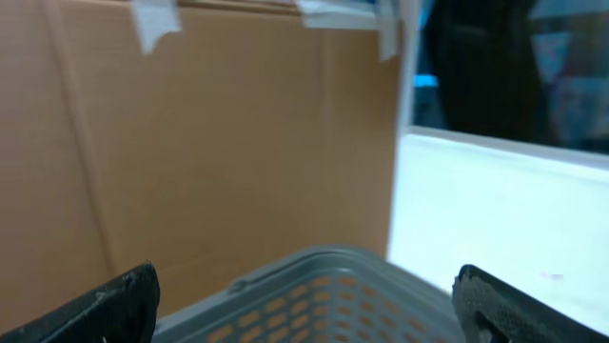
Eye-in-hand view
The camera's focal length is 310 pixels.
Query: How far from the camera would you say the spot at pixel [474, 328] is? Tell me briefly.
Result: Relative to the camera, the spot at pixel [474, 328] sits at a depth of 85mm.
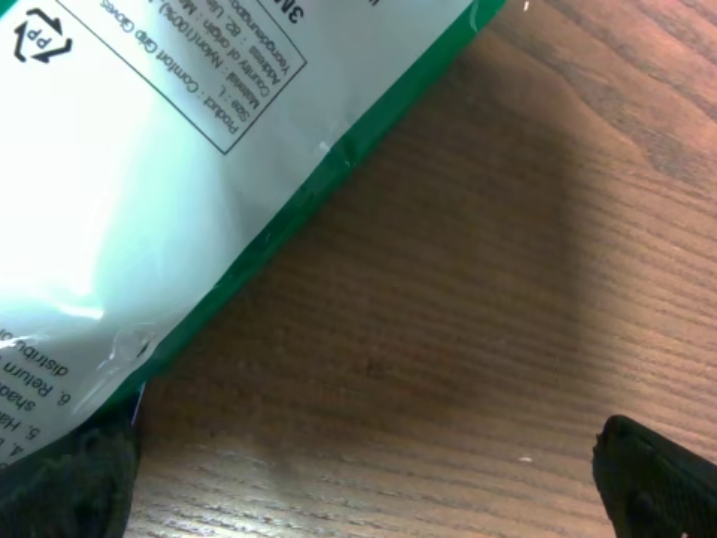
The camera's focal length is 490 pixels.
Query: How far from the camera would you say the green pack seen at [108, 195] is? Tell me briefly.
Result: Relative to the camera, the green pack seen at [108, 195] sits at a depth of 75mm.
